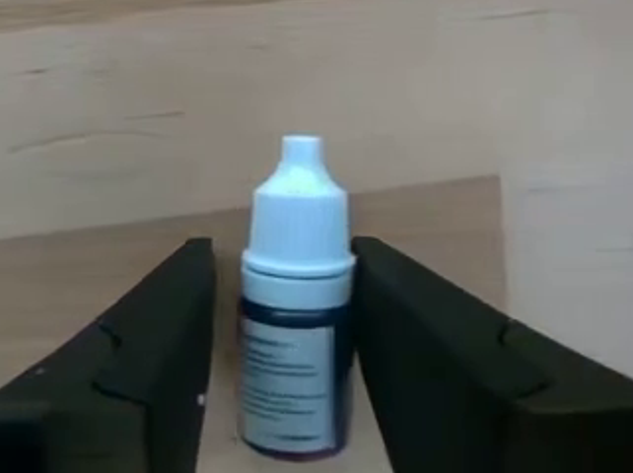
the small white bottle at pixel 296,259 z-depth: 10.0 cm.
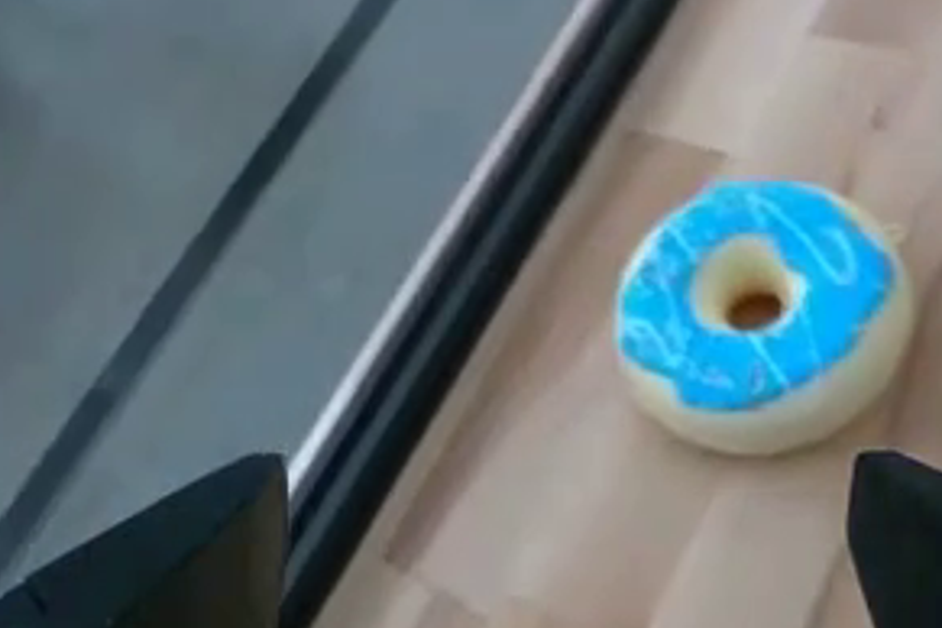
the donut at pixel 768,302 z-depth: 30.9 cm.
